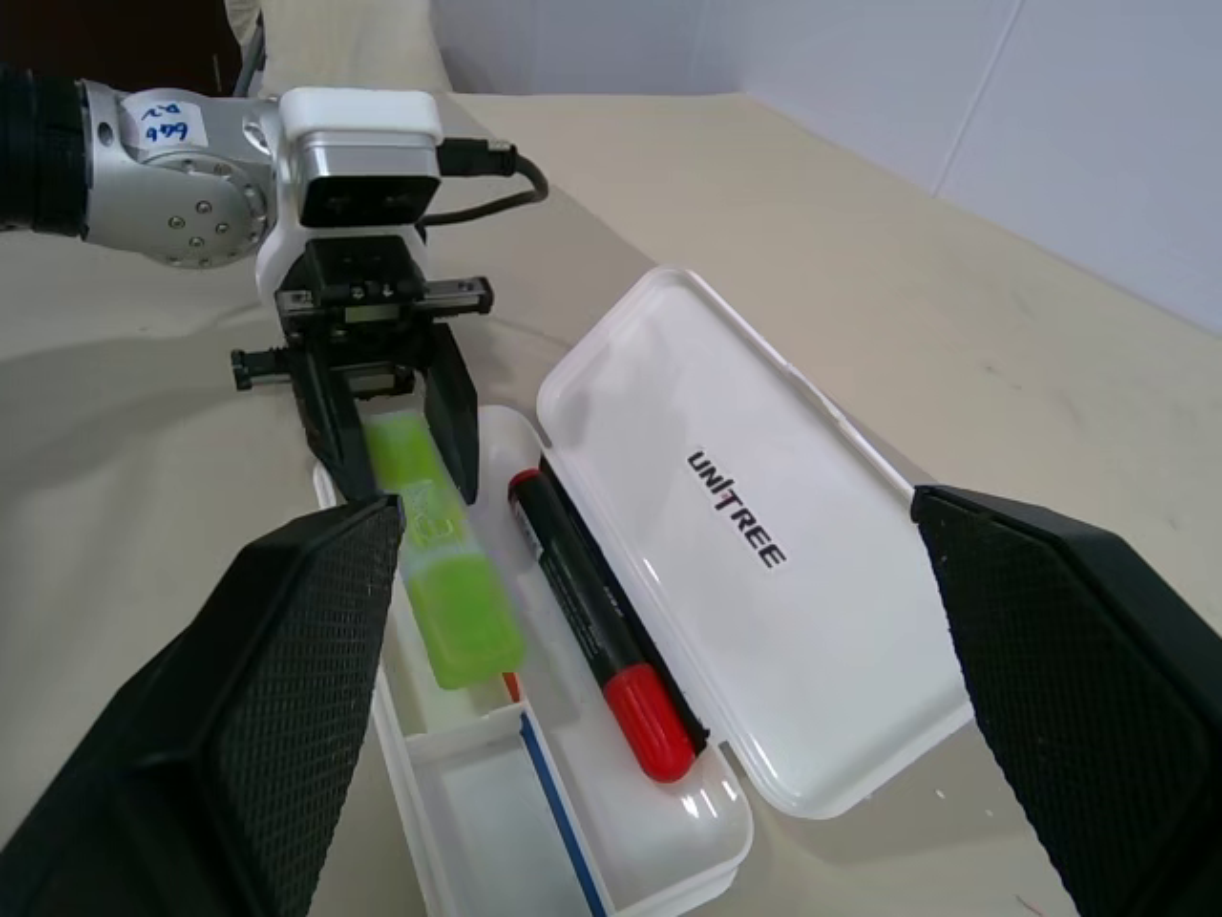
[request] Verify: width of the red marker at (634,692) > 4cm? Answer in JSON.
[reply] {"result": false}
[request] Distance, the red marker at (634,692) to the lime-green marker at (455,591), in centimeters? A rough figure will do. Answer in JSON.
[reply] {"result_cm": 6}
